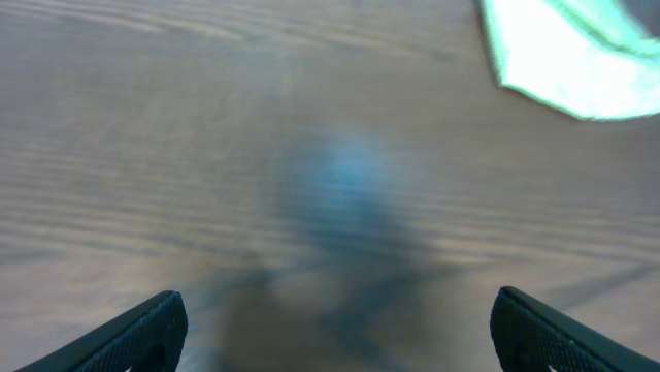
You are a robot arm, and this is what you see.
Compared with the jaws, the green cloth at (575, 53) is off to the right.
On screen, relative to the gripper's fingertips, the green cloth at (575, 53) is higher.
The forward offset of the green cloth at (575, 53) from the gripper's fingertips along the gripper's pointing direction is 10 in.
